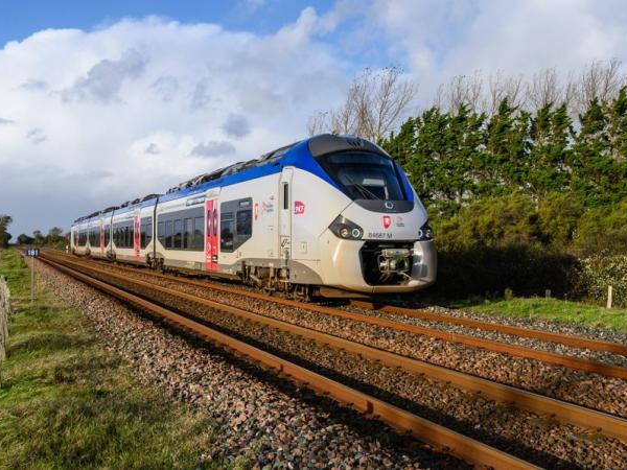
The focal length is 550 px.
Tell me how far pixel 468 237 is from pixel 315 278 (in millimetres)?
16358

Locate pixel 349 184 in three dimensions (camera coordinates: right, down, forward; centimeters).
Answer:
(73, -103, 1119)

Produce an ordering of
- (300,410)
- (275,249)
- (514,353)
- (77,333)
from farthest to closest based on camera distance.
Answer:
(275,249) → (77,333) → (514,353) → (300,410)

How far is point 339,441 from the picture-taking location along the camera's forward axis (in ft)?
15.7

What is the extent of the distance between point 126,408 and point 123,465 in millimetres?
1422

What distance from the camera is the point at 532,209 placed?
26.9m

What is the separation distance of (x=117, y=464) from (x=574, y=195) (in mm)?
30429

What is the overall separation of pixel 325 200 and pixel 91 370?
5.50 metres

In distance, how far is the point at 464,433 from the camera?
16.7 ft

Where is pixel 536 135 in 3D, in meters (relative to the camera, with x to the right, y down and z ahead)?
(13.93, -6.24, 34.87)

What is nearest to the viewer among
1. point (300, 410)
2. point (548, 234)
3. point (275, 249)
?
point (300, 410)

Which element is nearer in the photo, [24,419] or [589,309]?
[24,419]

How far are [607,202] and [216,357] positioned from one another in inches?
1104

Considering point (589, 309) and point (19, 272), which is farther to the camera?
point (19, 272)

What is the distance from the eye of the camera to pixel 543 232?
2614cm

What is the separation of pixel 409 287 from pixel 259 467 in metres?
7.31

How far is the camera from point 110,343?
373 inches

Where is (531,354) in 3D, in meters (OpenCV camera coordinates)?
(3.02, 1.66, 7.73)

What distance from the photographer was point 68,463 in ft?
14.8

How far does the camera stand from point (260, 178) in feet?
43.4

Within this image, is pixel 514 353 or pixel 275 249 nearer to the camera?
pixel 514 353

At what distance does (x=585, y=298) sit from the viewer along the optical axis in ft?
52.4

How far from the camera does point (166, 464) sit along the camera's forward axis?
174 inches
